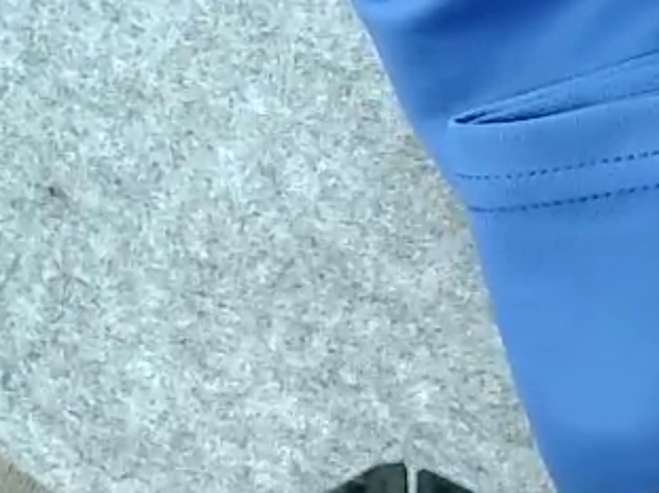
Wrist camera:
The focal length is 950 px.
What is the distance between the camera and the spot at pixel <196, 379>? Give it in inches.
10.5 inches.
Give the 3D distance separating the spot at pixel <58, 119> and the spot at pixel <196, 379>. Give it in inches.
3.2 inches.
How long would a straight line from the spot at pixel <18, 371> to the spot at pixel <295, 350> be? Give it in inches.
3.4 inches.
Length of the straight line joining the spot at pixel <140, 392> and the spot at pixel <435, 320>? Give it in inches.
3.5 inches.
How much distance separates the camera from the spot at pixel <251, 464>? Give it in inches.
10.3 inches.
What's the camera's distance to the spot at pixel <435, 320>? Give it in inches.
9.4 inches.
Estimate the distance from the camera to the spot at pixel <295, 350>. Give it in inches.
10.0 inches.
